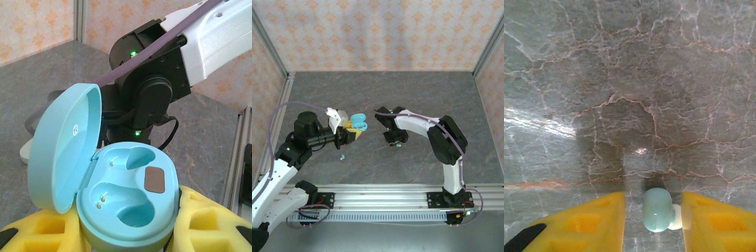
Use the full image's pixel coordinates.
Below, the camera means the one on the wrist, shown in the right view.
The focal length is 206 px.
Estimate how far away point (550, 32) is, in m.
0.07
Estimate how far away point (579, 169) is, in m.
0.09
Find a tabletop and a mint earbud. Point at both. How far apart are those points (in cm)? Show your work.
Tabletop: pixel (703, 78), depth ~ 8.1 cm
Mint earbud: pixel (657, 209), depth ~ 9.3 cm
Offset in the image plane ~ 5.9 cm
Depth offset = 9.3 - 8.1 = 1.2 cm
Straight-line distance = sqrt(offset in the image plane**2 + depth offset**2) = sqrt(5.9**2 + 1.2**2) = 6.0 cm
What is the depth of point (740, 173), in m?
0.10
